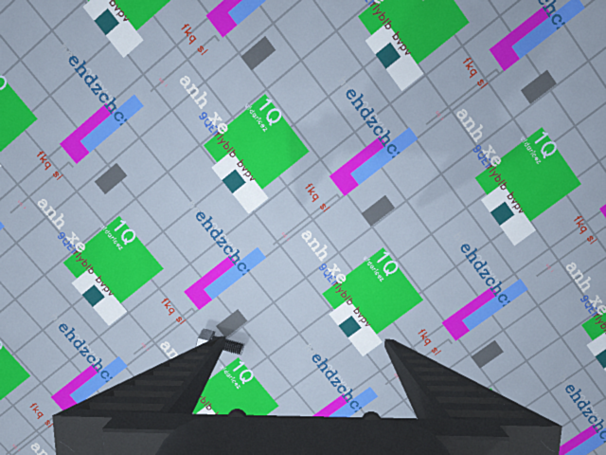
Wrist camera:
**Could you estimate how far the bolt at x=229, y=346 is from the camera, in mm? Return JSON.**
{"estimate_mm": 208}

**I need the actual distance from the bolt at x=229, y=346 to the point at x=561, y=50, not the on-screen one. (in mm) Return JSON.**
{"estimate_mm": 355}

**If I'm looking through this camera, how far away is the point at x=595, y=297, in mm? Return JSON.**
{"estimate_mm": 212}

